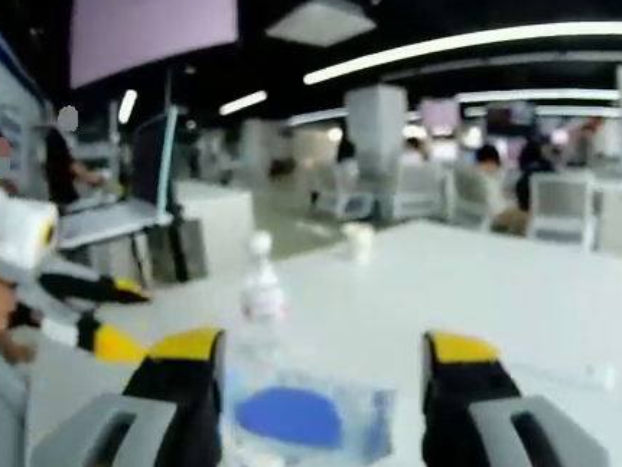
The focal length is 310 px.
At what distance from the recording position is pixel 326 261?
0.779 m

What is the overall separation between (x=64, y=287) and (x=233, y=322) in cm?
30.7

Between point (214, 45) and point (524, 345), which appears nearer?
point (524, 345)

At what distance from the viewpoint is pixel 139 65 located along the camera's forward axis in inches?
22.95

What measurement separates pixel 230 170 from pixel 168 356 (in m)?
5.231

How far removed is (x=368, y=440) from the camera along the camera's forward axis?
245mm

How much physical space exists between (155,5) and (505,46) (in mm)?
4977

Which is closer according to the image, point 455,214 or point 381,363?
point 381,363

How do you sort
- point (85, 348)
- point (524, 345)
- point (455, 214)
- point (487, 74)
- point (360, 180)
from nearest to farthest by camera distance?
1. point (85, 348)
2. point (524, 345)
3. point (455, 214)
4. point (360, 180)
5. point (487, 74)

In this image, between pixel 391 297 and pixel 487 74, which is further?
pixel 487 74

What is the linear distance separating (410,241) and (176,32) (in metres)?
0.857

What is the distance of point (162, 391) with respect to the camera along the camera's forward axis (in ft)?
0.226

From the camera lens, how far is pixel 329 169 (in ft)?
10.014

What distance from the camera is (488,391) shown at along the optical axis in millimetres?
65

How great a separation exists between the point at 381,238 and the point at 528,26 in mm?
3539

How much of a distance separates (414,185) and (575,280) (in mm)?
2456

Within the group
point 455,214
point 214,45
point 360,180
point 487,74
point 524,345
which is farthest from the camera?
point 487,74

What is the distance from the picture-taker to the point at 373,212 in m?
3.075

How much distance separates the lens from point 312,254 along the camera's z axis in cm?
84.1

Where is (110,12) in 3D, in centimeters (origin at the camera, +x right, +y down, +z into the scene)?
(-55.3, -57.4, 52.7)

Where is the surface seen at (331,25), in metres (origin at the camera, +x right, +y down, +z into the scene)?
(0.215, -2.263, 2.779)

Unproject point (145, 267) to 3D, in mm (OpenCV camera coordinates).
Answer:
(-1008, 229, 1672)

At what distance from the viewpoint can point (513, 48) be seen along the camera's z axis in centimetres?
332.5
